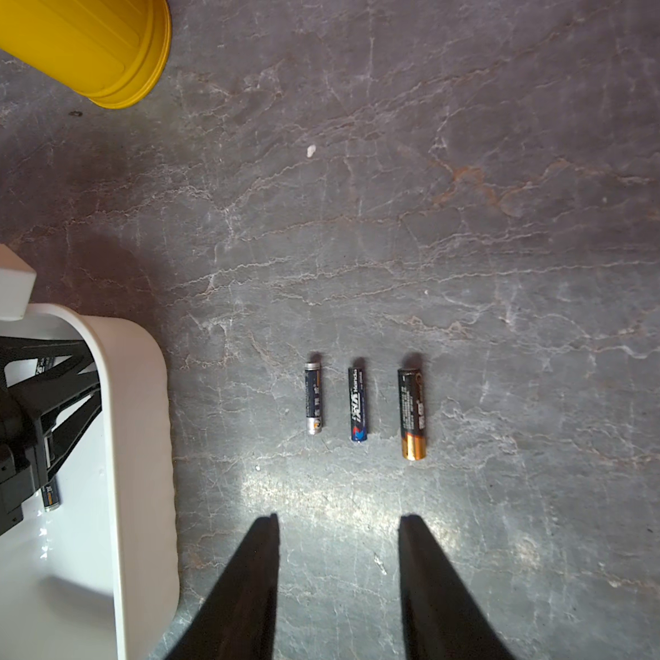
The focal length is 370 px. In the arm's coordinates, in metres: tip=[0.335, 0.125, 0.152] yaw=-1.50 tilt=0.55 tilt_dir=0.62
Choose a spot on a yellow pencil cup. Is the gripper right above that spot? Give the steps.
Yellow pencil cup: pixel (96, 45)
Spot straight below the gripper: (401, 419)
Offset right in the picture ≈ -0.182 m
Offset up in the picture ≈ 0.210 m
Picture right, in the arm's axes = (cos(yaw), sin(yaw)) = (cos(-1.50), sin(-1.50)) = (0.071, -0.997)
Picture up, in the arm's axes = (-sin(yaw), cos(yaw)) = (0.997, 0.071)
Move = offset right * picture right + offset up * picture up = -0.182 * (0.071, -0.997) + 0.210 * (0.997, 0.071) = (0.196, 0.196) m
New position = tip + move = (0.335, 0.125) + (0.196, 0.196) = (0.531, 0.321) m
Distance to move = sqrt(0.196^2 + 0.196^2) = 0.277 m
Lined up (within 0.02 m)? 0.277 >= 0.02, so no
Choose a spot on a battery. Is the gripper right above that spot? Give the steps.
Battery: pixel (411, 383)
Spot straight below the gripper: (401, 419)
Offset right in the picture ≈ 0.005 m
Offset up in the picture ≈ 0.020 m
Picture right, in the arm's axes = (cos(yaw), sin(yaw)) = (cos(-1.50), sin(-1.50)) = (0.071, -0.997)
Picture up, in the arm's axes = (-sin(yaw), cos(yaw)) = (0.997, 0.071)
Move = offset right * picture right + offset up * picture up = 0.005 * (0.071, -0.997) + 0.020 * (0.997, 0.071) = (0.020, -0.004) m
New position = tip + move = (0.335, 0.125) + (0.020, -0.004) = (0.355, 0.121) m
Distance to move = sqrt(0.020^2 + (-0.004)^2) = 0.02040 m
Lined up (within 0.02 m)? 0.02040 >= 0.02, so no
